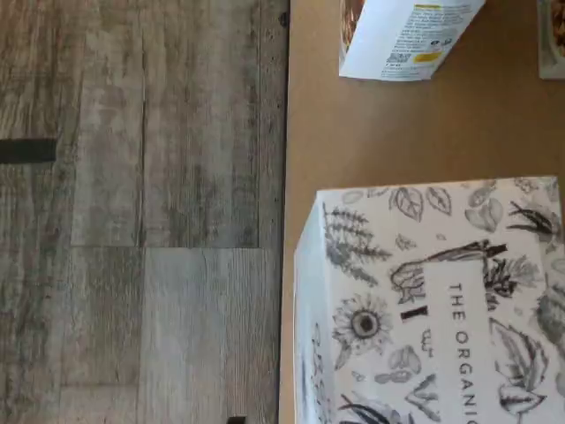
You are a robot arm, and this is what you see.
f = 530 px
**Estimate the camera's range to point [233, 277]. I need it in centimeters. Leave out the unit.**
39

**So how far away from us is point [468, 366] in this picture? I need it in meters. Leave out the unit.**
0.13

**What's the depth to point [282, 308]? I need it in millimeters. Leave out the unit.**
319

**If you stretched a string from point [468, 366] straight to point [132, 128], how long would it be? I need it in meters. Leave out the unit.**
0.33

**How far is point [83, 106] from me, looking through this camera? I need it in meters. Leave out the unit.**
0.40

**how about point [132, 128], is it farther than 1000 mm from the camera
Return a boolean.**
false

